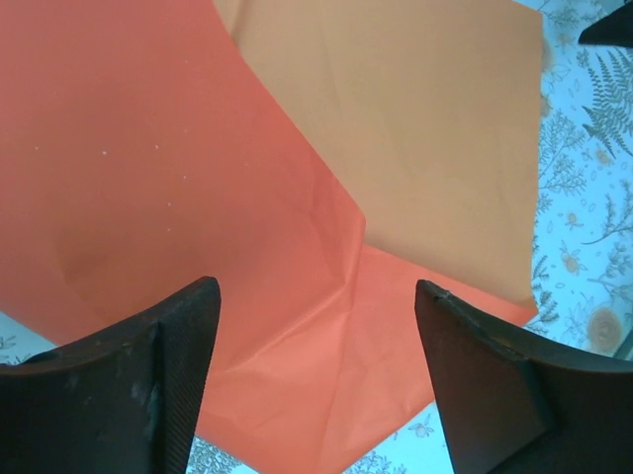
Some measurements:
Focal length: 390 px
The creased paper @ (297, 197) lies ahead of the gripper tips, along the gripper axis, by 5 in.
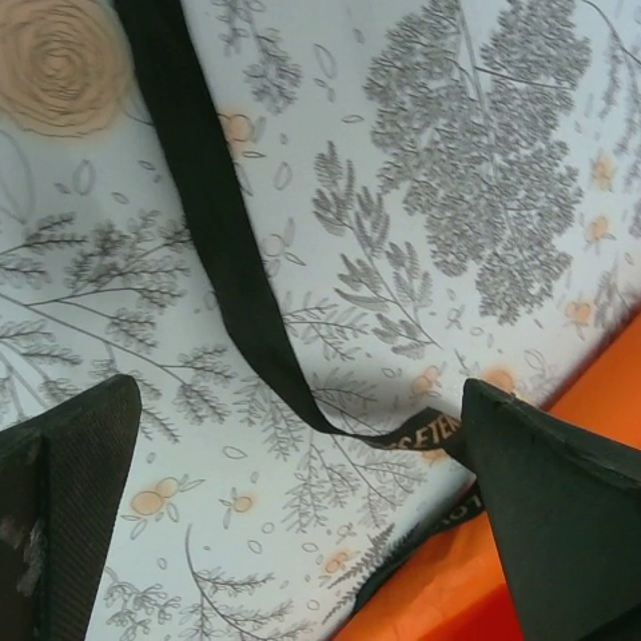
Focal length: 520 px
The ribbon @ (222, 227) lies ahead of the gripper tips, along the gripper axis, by 2 in.
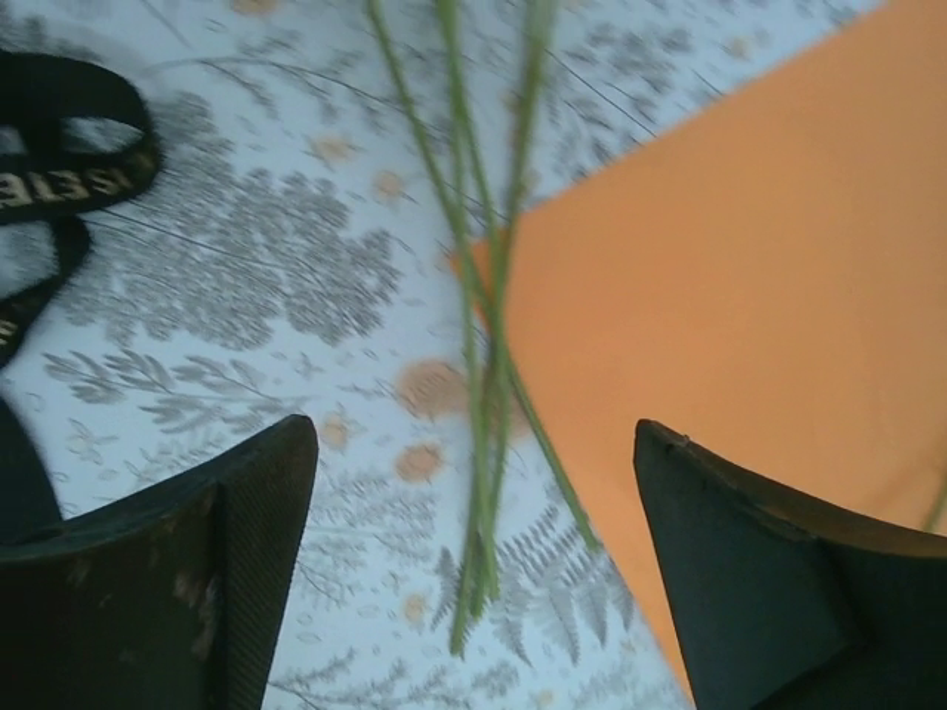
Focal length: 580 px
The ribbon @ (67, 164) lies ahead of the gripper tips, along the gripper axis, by 4 in.
